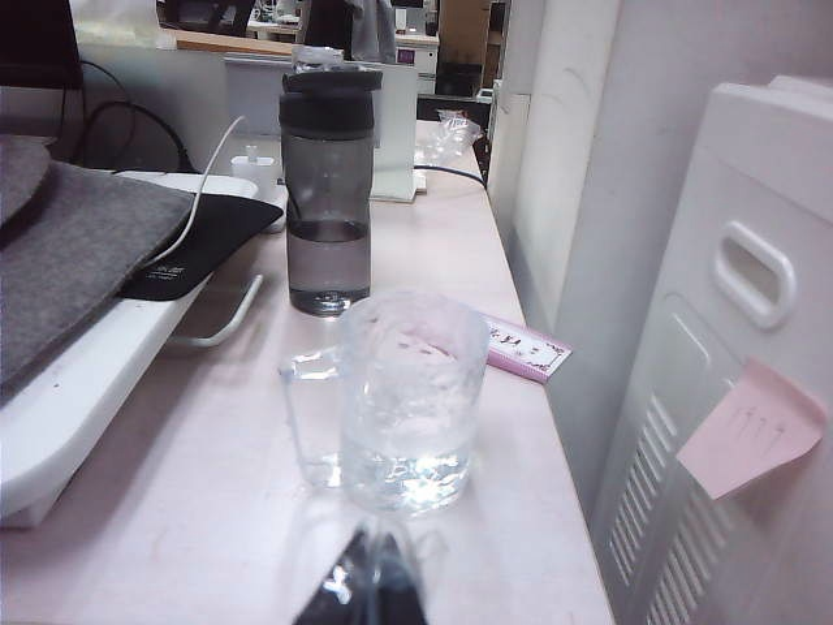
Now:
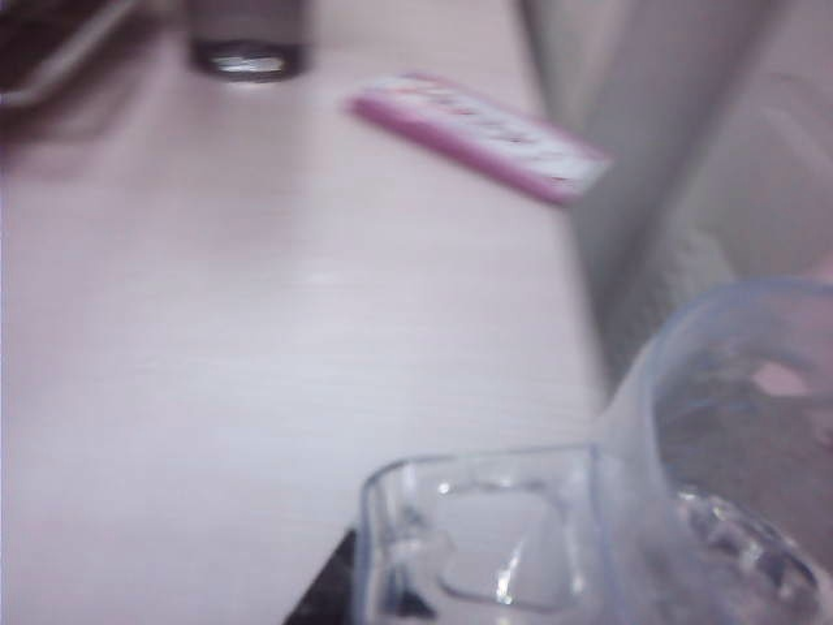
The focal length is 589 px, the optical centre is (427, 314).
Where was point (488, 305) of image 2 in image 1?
[496, 448]
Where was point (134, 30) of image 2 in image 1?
[256, 287]
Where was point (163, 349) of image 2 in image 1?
[305, 481]
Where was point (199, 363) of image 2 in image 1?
[326, 488]
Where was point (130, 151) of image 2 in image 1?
[267, 366]
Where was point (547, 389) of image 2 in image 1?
[535, 496]
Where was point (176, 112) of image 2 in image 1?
[290, 340]
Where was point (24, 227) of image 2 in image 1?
[214, 416]
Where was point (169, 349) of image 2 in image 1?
[309, 481]
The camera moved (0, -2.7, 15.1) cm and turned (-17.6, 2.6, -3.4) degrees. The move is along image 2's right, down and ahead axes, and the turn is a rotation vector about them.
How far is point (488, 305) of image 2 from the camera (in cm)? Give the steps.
Match in image 1: (496, 448)
Lens distortion: small
Without the rotation = (496, 448) rotated by (17.6, -2.6, 3.4) degrees = (465, 268)
Shift in y = 268 − 305 = -37 px
Pixels from centre = 268 − 314 = -46 px
Depth = (focal length × move down − pixels from centre × move ahead) ÷ shift = (589 × (-2.7) − (-46) × 15.1) ÷ (-37) = (-1590.3 − (-694.6)) ÷ (-37) = -895.7 ÷ (-37) = 24.2 cm
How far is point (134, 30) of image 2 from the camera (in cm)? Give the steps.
Match in image 1: (256, 287)
Lens distortion: small
Without the rotation = (256, 287) rotated by (17.6, -2.6, 3.4) degrees = (221, 83)
Shift in x = 221 − 134 = 87 px
Pixels from centre = 221 − 427 = -206 px
Depth = (focal length × move right − pixels from centre × move ahead) ÷ shift = (589 × 0 − (-206) × 15.1) ÷ 87 = (0 − (-3110.6)) ÷ 87 = 3110.6 ÷ 87 = 35.8 cm
